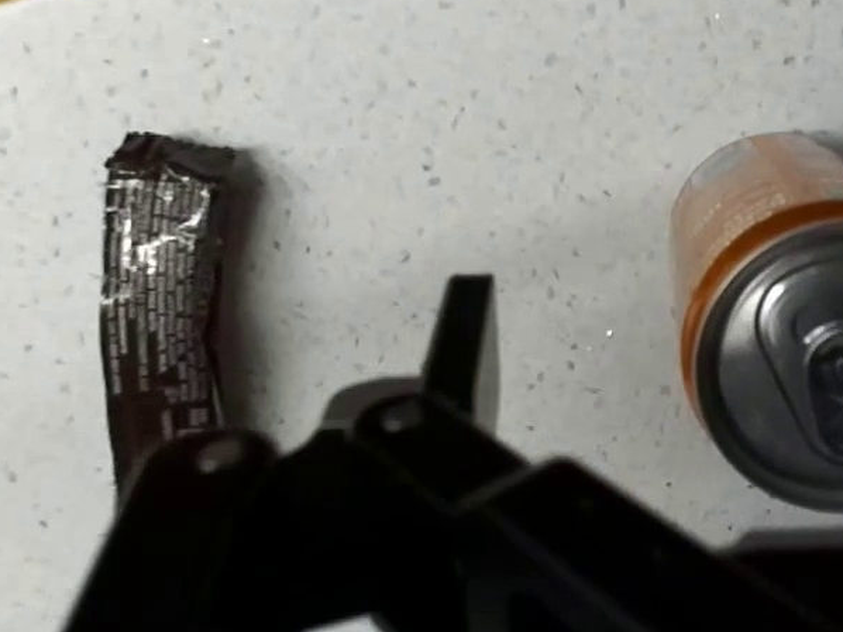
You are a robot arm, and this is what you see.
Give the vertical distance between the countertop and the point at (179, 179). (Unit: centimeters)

2.1 centimetres

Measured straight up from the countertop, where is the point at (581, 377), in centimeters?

0.0 centimetres

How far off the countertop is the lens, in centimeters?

27.8 centimetres

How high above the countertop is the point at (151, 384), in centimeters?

2.6 centimetres

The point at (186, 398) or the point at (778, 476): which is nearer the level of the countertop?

the point at (186, 398)

